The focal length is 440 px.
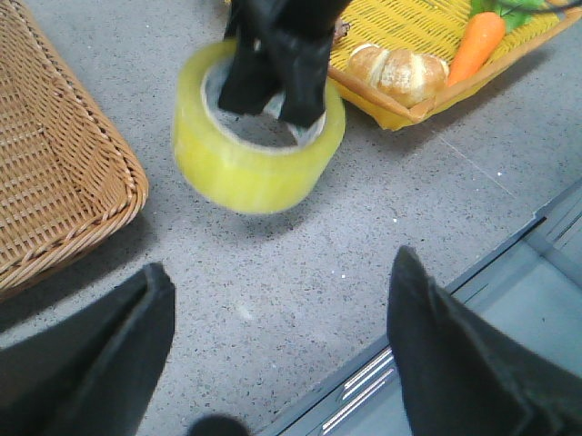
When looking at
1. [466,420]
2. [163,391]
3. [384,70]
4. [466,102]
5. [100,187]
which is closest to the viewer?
[466,420]

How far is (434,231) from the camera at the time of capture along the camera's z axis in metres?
0.371

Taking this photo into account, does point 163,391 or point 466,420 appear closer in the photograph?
point 466,420

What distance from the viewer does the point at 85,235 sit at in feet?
0.902

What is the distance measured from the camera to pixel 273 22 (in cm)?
26.0

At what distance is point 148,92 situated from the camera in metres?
0.458

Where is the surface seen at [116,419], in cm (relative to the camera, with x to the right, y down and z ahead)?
(-3.3, 4.2, 8.5)

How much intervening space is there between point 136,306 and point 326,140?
21.5cm

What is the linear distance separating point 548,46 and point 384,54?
0.866 ft

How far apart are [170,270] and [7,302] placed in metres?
0.111

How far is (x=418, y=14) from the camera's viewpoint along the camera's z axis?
1.827 feet

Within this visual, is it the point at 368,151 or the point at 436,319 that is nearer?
the point at 436,319

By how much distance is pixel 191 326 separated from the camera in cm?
31.1

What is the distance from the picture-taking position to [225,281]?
0.334m

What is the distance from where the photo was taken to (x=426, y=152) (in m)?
0.426

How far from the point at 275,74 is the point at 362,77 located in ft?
0.516

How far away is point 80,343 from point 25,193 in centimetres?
32.8

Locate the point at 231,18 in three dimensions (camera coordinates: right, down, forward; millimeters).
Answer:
(-40, -119, 298)

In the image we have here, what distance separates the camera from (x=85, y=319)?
8.4 centimetres

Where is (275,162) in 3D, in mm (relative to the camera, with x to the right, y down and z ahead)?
(-10, -22, 274)

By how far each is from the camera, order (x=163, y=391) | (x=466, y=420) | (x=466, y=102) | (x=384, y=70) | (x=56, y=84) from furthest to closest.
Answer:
(x=466, y=102), (x=384, y=70), (x=56, y=84), (x=163, y=391), (x=466, y=420)

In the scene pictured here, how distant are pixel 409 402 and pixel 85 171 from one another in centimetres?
32.2

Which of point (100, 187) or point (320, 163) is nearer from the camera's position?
point (320, 163)
